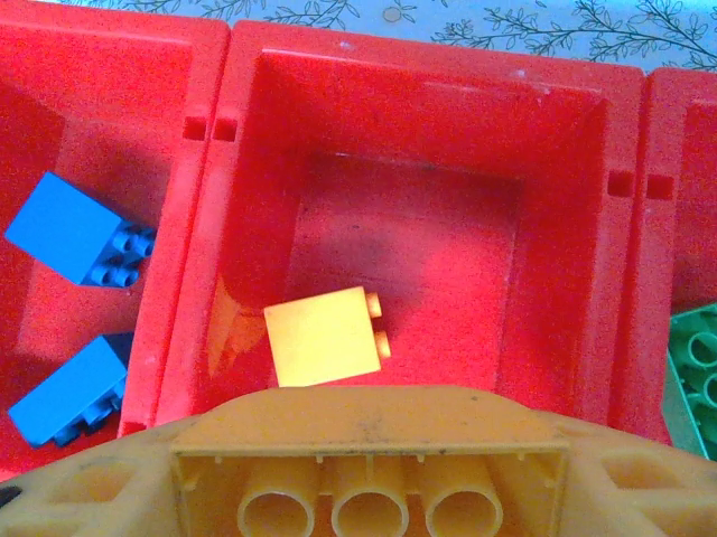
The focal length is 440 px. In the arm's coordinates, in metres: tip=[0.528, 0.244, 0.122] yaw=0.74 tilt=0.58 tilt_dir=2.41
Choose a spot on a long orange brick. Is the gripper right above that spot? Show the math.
Long orange brick: pixel (369, 471)
Going straight down, the gripper lands at: (367, 434)
Error right in the image ≈ 0.001 m
Error up in the image ≈ 0.000 m
Image right, in the arm's axes = (cos(yaw), sin(yaw)) = (cos(0.74), sin(0.74)) = (0.738, 0.674)
Image up, in the arm's axes = (-sin(yaw), cos(yaw)) = (-0.674, 0.738)
Move = error right × image right + error up × image up = 0.001 × (0.738, 0.674) + 0.000 × (-0.674, 0.738) = (0.001, 0.001) m
Goal = tip + move = (0.528, 0.244) + (0.001, 0.001) = (0.529, 0.245) m
Distance to move = √(0.001² + 0.001²) = 0.001 m
Lined up (within 0.02 m)? 0.001 < 0.02, so yes
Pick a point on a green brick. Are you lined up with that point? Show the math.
Green brick: pixel (697, 364)
Going straight down, the gripper lands at: (367, 434)
Error right in the image ≈ 0.121 m
Error up in the image ≈ 0.008 m
Image right, in the arm's axes = (cos(yaw), sin(yaw)) = (cos(0.74), sin(0.74)) = (0.738, 0.674)
Image up, in the arm's axes = (-sin(yaw), cos(yaw)) = (-0.674, 0.738)
Move = error right × image right + error up × image up = 0.121 × (0.738, 0.674) + 0.008 × (-0.674, 0.738) = (0.084, 0.087) m
Goal = tip + move = (0.528, 0.244) + (0.084, 0.087) = (0.612, 0.331) m
Distance to move = √(0.084² + 0.087²) = 0.121 m
Lined up (within 0.02 m)? 0.121 ≥ 0.02, so no
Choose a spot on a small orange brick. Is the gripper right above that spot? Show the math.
Small orange brick: pixel (325, 336)
Going straight down, the gripper lands at: (367, 434)
Error right in the image ≈ -0.019 m
Error up in the image ≈ 0.020 m
Image right, in the arm's axes = (cos(yaw), sin(yaw)) = (cos(0.74), sin(0.74)) = (0.738, 0.674)
Image up, in the arm's axes = (-sin(yaw), cos(yaw)) = (-0.674, 0.738)
Move = error right × image right + error up × image up = -0.019 × (0.738, 0.674) + 0.020 × (-0.674, 0.738) = (-0.028, 0.002) m
Goal = tip + move = (0.528, 0.244) + (-0.028, 0.002) = (0.500, 0.246) m
Distance to move = √((-0.028)² + 0.002²) = 0.028 m
Lined up (within 0.02 m)? 0.028 ≥ 0.02, so no
